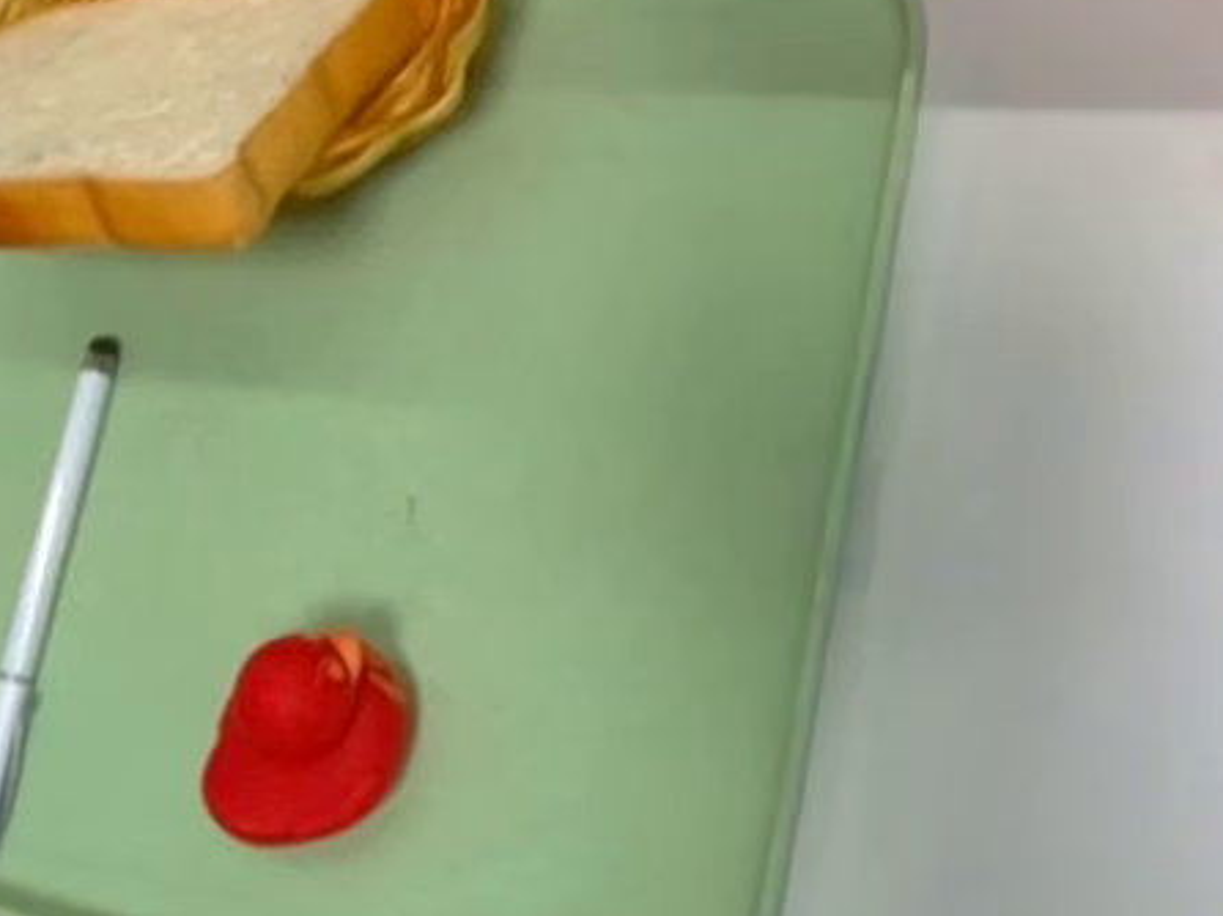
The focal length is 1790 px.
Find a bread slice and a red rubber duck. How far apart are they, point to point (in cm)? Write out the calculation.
Bread slice: at (149, 102), depth ~ 41.5 cm
Red rubber duck: at (308, 761), depth ~ 38.2 cm
Offset in the image plane ~ 14.9 cm
Depth offset = 41.5 - 38.2 = 3.3 cm
Straight-line distance = sqrt(offset in the image plane**2 + depth offset**2) = sqrt(14.9**2 + 3.3**2) = 15.3 cm
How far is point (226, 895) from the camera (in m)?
0.406
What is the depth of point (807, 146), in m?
0.418
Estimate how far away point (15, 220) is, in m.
0.405
